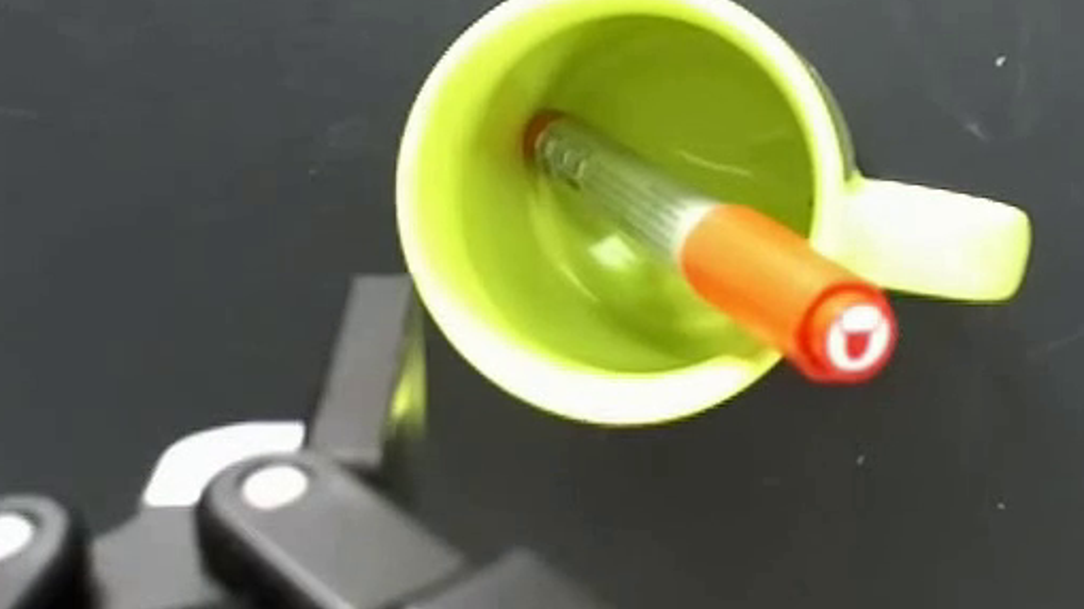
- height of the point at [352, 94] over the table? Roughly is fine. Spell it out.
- Zero millimetres.
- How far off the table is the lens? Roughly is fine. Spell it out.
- Three hundred eighty-six millimetres.
